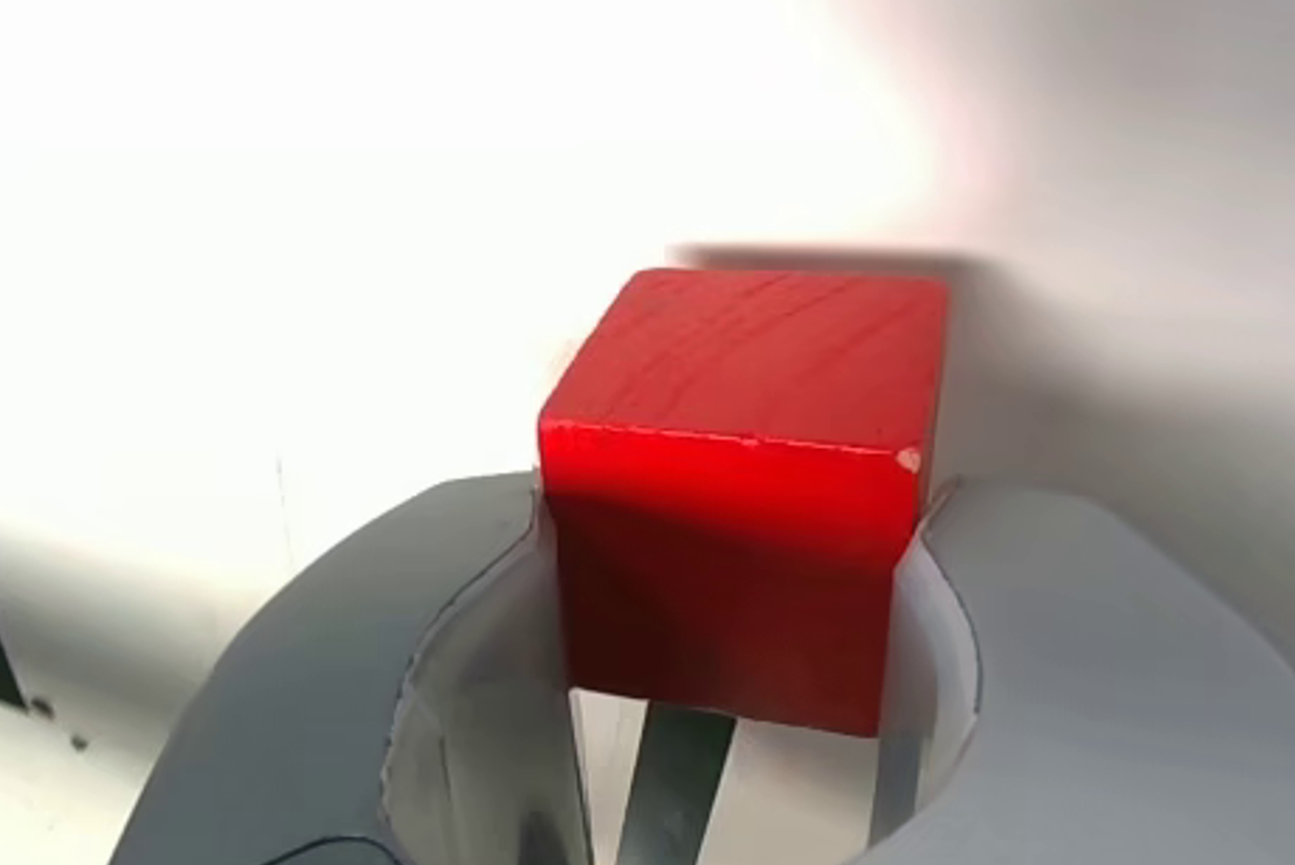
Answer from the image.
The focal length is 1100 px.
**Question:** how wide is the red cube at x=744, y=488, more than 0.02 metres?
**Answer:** yes

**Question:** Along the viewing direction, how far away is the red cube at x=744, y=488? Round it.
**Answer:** I'd estimate 10 centimetres.

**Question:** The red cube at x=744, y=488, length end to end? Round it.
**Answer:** 5 centimetres or so.

